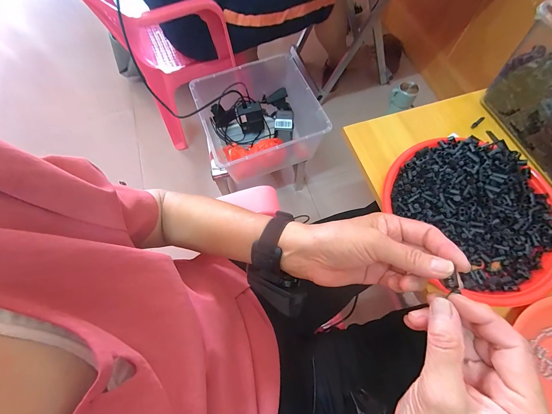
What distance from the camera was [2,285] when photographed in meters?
0.16

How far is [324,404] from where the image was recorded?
348 mm

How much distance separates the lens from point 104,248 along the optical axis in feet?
0.67

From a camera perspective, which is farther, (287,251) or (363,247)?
(287,251)

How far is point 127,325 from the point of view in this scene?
206 mm

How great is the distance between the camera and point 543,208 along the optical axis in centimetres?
35.5

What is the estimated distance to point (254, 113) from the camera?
2.413 ft

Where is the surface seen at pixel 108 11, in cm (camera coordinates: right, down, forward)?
(-35.4, -41.4, 53.3)

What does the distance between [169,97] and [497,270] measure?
1.01 m

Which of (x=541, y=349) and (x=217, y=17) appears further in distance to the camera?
(x=217, y=17)

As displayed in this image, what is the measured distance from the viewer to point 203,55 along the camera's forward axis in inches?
31.05

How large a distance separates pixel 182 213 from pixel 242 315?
5.82 inches

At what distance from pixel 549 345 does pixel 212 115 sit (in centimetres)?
83.3

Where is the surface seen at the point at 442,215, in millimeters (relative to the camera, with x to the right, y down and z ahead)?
(231, 12, 351)

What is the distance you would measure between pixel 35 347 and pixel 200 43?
0.81m

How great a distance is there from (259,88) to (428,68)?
806 millimetres

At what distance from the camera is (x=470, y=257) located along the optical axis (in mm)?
334

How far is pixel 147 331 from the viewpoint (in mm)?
214

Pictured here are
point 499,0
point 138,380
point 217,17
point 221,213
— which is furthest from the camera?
point 499,0

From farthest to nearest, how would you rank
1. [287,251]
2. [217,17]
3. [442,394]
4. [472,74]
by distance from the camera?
1. [472,74]
2. [217,17]
3. [287,251]
4. [442,394]

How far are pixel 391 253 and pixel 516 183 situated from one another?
12.30 inches

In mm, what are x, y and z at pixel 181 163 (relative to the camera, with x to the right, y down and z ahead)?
(-407, -185, 1081)

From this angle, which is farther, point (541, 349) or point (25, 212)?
point (541, 349)
